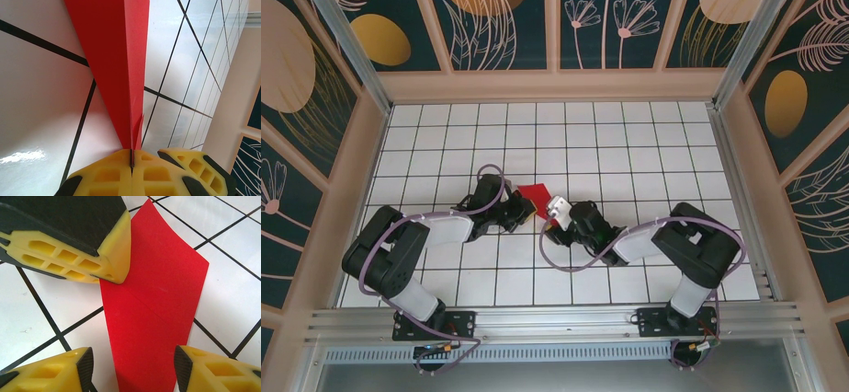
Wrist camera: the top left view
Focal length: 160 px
Q: At what distance from the camera does the red paper sheet @ (116, 73) appear in centimeters?
A: 10.5 centimeters
Q: how far is it the spot at (68, 30) to the red paper sheet @ (116, 73)
(Unit: centimeters)
A: 3.7 centimeters
Q: Distance, the spot at (223, 54) to the spot at (242, 50) in centimeters?
A: 29.8 centimeters
Q: Please compare the spot at (147, 77) and the spot at (125, 65) and say which is nearer to the camera.
A: The spot at (125, 65)
Q: farther from camera: the spot at (245, 121) or the spot at (68, 30)?
A: The spot at (245, 121)
